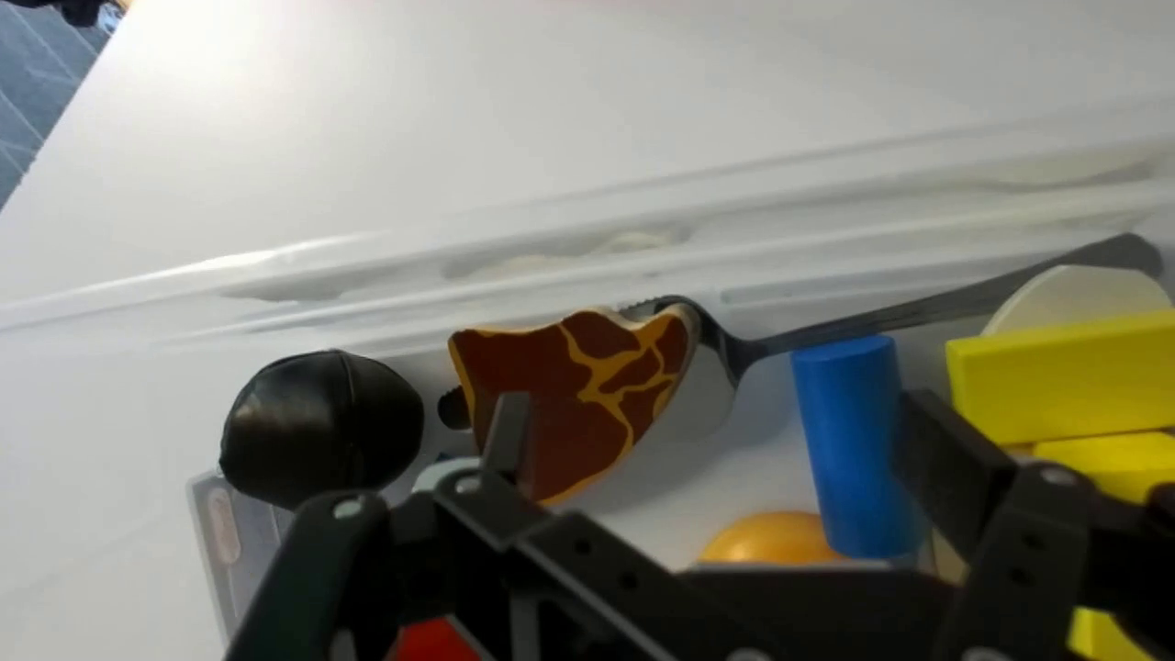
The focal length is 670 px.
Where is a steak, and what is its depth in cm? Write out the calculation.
Pixel: (579, 395)
Opposite edges: (570, 315), (597, 477)
Span in the image = sqrt((597 - 570)^2 + (477 - 315)^2) = 164 px
Actual span: about 5.4 cm
Distance = focal length * actual span / span in the image = 670 * 5.4 / 164 = 22.1 cm
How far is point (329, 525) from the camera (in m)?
0.102
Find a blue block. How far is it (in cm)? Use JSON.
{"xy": [855, 451], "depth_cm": 19.3}
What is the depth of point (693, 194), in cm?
22.3
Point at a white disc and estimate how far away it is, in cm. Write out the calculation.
Pixel: (1083, 294)
Opposite edges: (1069, 266), (1077, 322)
Span in the image = sqrt((1077 - 1069)^2 + (322 - 266)^2) = 57 px
Actual span: about 1.6 cm
Distance = focal length * actual span / span in the image = 670 * 1.6 / 57 = 18.8 cm
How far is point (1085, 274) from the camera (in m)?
0.188
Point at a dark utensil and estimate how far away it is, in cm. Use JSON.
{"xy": [872, 316], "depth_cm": 21.1}
